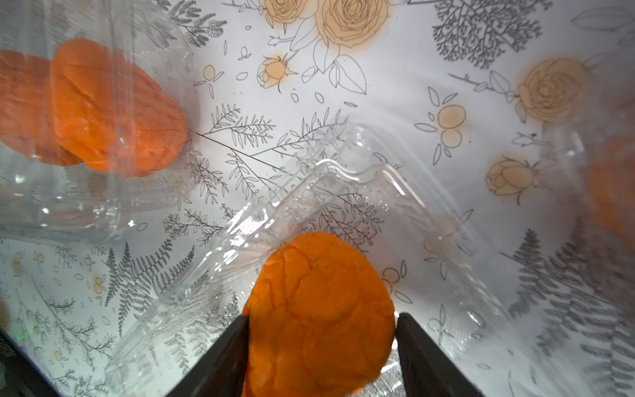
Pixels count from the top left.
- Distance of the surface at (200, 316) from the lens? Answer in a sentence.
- From the lens, the surface at (200, 316) is about 16.3 centimetres away.
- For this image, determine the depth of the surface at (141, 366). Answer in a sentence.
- In this image, the depth of the surface at (141, 366) is roughly 18.2 centimetres.
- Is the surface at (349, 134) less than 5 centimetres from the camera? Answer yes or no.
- No.
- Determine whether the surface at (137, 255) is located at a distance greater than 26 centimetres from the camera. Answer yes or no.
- No.
